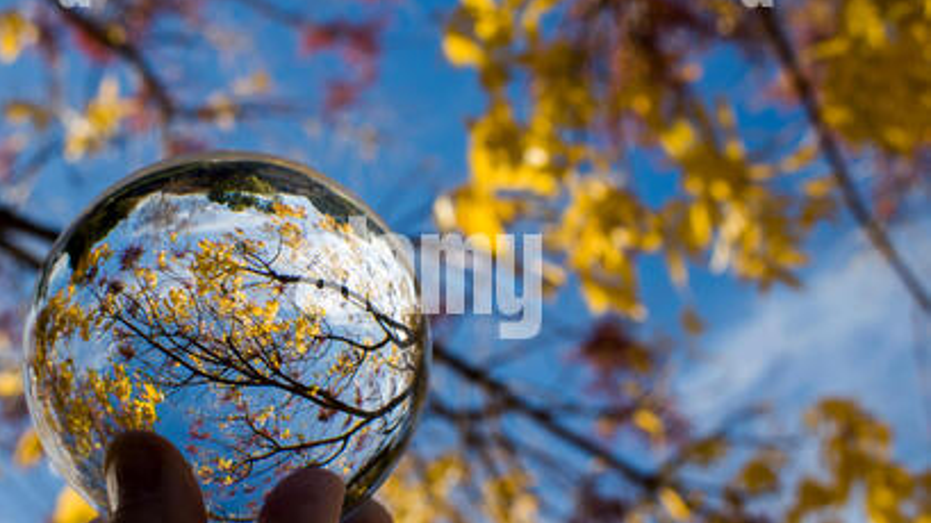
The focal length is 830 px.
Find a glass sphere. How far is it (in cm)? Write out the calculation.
Location: (226, 335)
Opposite edges: (30, 321), (426, 344)
Apparent span = √((426 - 30)² + (344 - 321)²) = 397 px
Real span ≈ 8.0 cm
Depth = focal length × real span / apparent span = 830 × 8.0 / 397 = 16.7 cm
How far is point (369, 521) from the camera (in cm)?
21.4
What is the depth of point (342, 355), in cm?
16.6
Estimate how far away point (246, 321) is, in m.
0.16
